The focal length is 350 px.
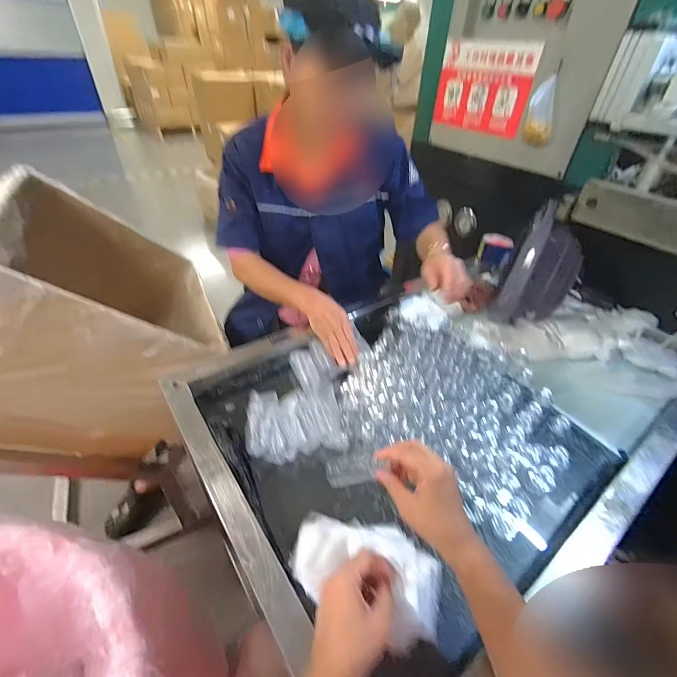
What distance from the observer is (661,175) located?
616 millimetres

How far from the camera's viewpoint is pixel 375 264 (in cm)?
97.5

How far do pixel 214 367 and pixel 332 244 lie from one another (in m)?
0.39

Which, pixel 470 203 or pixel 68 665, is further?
pixel 470 203

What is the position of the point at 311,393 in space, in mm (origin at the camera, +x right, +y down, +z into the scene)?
(-48, 101, 635)

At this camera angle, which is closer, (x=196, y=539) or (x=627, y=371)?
(x=196, y=539)

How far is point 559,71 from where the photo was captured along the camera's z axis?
2.718 feet

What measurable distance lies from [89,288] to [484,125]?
4.103 ft

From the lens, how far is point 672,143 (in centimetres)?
58.0

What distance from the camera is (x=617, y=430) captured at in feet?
2.20

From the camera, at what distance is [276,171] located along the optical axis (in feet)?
2.29

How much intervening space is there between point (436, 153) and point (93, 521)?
5.441 feet

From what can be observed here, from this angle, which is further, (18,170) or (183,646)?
(18,170)

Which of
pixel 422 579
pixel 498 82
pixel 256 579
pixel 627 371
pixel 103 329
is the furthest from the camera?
pixel 498 82

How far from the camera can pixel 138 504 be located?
3.673 ft

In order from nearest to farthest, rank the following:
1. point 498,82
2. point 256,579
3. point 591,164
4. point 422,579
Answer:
point 256,579 → point 422,579 → point 591,164 → point 498,82

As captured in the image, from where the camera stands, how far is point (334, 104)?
65.8 cm

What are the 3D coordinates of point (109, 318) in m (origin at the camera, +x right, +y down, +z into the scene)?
(-0.426, -0.037, 0.649)

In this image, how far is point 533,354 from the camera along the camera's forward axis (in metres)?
0.77

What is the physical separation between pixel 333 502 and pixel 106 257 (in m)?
0.98

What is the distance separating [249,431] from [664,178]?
2.774 feet

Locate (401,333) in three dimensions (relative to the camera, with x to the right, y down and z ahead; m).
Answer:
(0.127, -0.010, 0.706)

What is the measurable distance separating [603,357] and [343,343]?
0.57 metres
